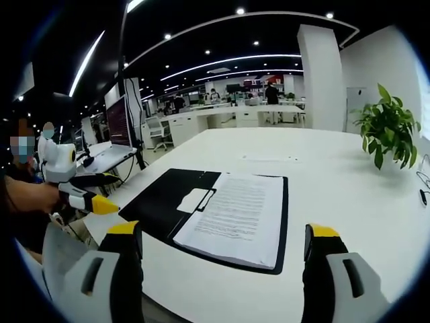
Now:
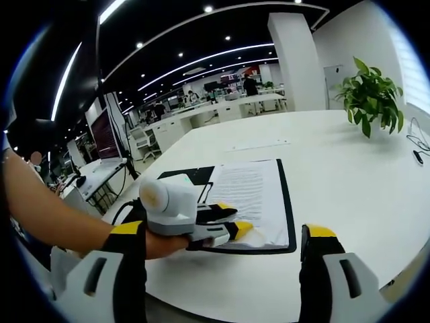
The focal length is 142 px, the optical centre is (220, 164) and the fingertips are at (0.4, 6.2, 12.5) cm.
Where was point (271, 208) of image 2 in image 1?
[267, 227]
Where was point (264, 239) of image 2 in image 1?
[254, 256]
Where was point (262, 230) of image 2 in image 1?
[253, 247]
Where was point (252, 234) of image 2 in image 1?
[244, 249]
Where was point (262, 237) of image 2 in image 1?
[252, 254]
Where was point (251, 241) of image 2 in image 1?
[241, 256]
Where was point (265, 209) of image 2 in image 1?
[261, 226]
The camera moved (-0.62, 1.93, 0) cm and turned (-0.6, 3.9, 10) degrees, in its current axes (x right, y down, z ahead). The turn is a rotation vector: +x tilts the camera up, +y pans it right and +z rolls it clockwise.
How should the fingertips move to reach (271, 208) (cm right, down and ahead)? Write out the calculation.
Same point in image 1: (267, 227)
Lens distortion: too large to triangulate
Depth by eye ≈ 27.5 cm
Right of the camera ≈ 10.7 cm
Down from the camera ≈ 9.2 cm
Offset = (right, down, depth) − fingertips = (10.7, 9.2, 27.5) − (0.4, 6.2, 12.5) = (10.3, 3.0, 15.0) cm
Between the fingers? no
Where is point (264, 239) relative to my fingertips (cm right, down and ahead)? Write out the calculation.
Same point in image 1: (254, 256)
Lens distortion: too large to triangulate
Depth by eye ≈ 21.8 cm
Right of the camera ≈ 7.7 cm
Down from the camera ≈ 13.1 cm
Offset = (right, down, depth) − fingertips = (7.7, 13.1, 21.8) − (0.4, 6.2, 12.5) = (7.3, 6.9, 9.3) cm
Between the fingers? no
